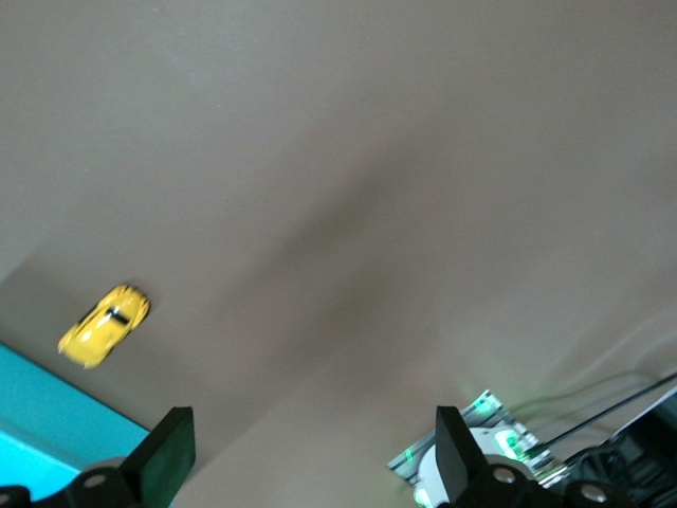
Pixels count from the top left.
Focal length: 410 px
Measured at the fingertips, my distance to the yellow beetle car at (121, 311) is 36.3 centimeters.
